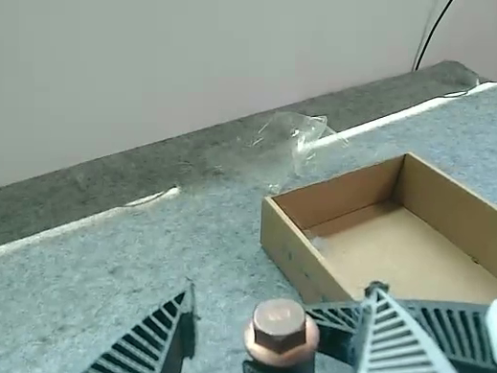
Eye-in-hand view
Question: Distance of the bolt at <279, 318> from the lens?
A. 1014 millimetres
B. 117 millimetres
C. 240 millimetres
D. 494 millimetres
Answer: B

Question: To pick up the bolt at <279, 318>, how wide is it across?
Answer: 14 millimetres.

